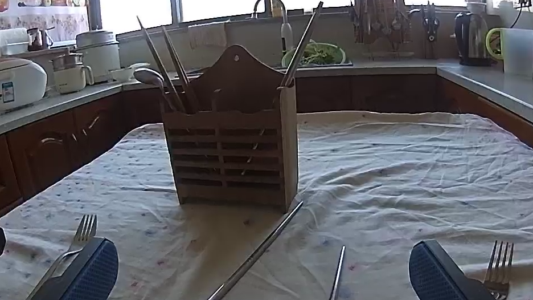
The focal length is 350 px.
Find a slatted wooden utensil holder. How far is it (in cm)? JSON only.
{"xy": [233, 151], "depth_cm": 38.5}
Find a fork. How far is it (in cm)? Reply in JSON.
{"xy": [496, 280], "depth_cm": 21.8}
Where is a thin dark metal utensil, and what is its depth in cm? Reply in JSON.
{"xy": [226, 286], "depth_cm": 26.8}
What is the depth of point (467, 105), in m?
0.925
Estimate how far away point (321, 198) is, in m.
0.399
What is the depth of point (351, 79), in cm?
135.2
